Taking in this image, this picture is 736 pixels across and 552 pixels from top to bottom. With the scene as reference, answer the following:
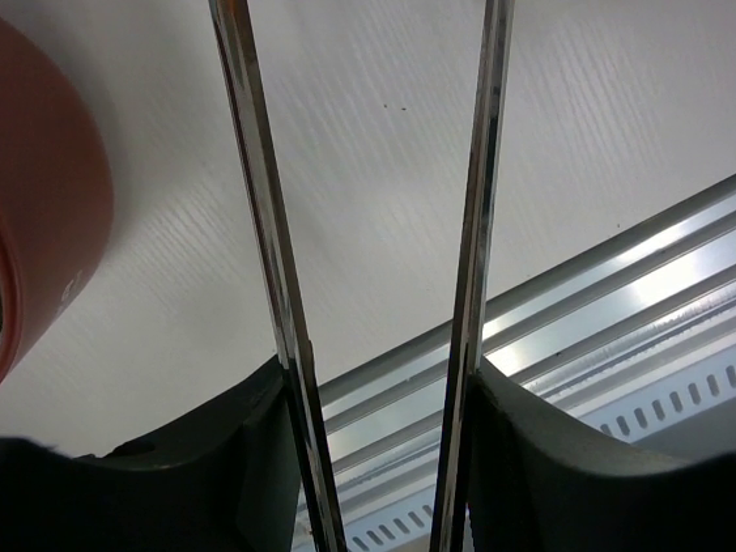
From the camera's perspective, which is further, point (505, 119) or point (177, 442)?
point (505, 119)

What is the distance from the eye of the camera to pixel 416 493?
317mm

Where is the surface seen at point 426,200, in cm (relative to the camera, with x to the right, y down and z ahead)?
(2.7, -3.5, 23.7)

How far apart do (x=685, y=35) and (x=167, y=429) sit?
24.2 centimetres

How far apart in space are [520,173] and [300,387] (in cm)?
15.6

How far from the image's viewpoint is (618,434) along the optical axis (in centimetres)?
30.3

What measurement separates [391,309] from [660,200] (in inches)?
5.53

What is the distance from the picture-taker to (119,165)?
0.733ft

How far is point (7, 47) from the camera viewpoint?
0.169m

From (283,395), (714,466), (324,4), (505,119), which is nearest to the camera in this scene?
(714,466)

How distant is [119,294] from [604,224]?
0.240 metres

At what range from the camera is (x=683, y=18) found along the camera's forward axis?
0.677 feet

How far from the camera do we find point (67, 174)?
17.3 cm

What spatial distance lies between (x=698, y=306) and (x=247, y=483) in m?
0.270

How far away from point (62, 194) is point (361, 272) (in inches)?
5.15

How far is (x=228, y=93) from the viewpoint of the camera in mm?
212

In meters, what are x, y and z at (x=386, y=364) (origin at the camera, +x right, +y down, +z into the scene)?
(0.010, 0.048, 0.278)

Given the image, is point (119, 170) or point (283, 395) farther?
point (119, 170)

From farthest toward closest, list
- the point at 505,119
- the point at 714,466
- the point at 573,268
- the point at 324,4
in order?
1. the point at 573,268
2. the point at 505,119
3. the point at 324,4
4. the point at 714,466

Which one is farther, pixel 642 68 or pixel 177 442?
pixel 642 68

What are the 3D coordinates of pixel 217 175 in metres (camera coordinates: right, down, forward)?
(-0.067, -0.044, 0.228)

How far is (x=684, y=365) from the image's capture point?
282 mm

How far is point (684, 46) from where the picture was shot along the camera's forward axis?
8.31 inches
